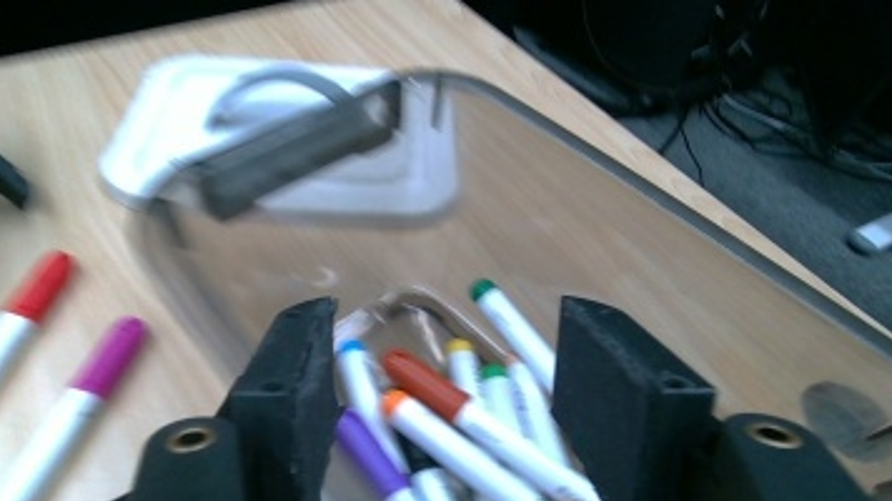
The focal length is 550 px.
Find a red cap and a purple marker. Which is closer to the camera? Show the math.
Red cap: pixel (31, 304), depth ≈ 28.7 cm
Purple marker: pixel (16, 497), depth ≈ 22.9 cm
Compare the depths: 22.9 < 28.7
Closer to the camera: purple marker
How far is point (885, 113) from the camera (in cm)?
167.4
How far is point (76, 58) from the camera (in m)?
0.45
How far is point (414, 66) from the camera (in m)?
0.48
